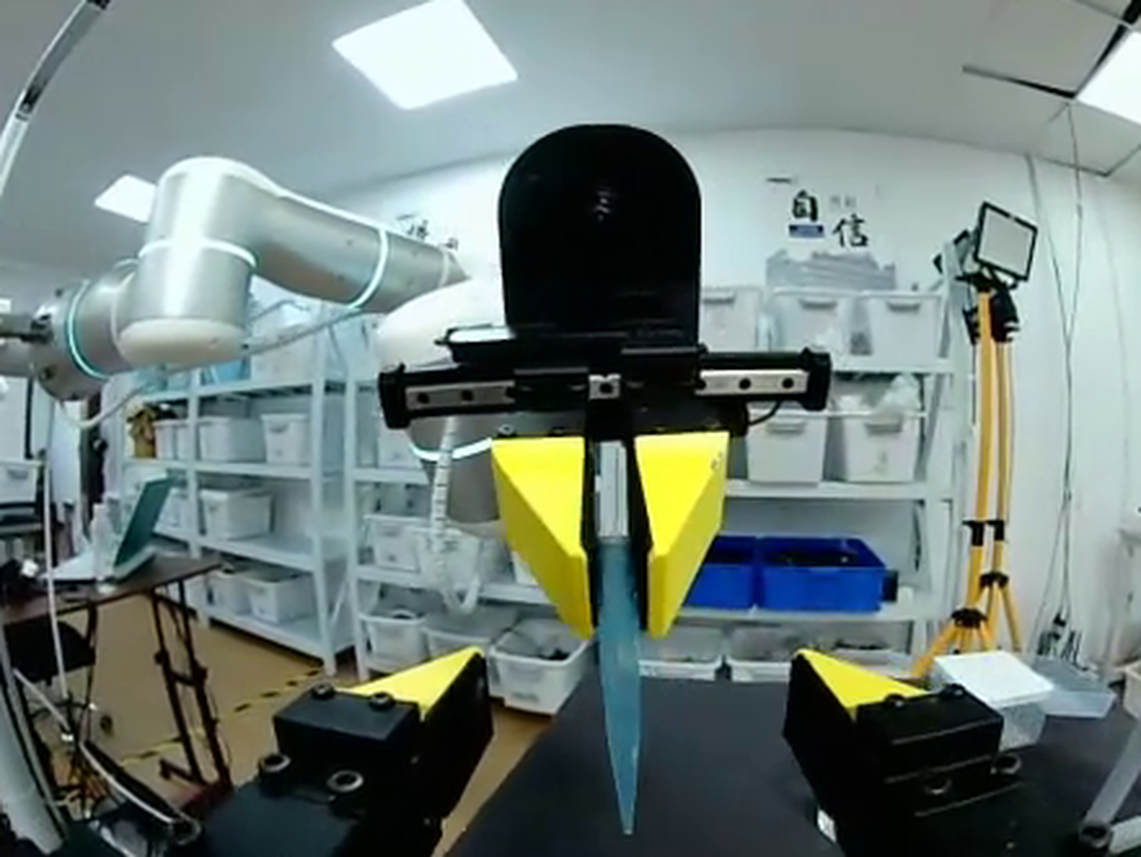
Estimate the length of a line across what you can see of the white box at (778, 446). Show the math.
Physical span ≈ 24.8 cm
Opposite edges: (746, 446), (824, 446)
Apparent span = 824 - 746 = 78 px
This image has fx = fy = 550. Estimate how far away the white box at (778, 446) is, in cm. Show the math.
Distance from the camera = focal length × physical span / apparent span = 550 × 24.8 / 78 = 174.9 cm
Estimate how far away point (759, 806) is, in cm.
39.3
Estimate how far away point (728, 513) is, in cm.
231.7
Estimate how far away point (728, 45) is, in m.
1.671
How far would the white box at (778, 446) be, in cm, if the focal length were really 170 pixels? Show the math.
Distance from the camera = focal length × physical span / apparent span = 170 × 24.8 / 78 = 54.1 cm
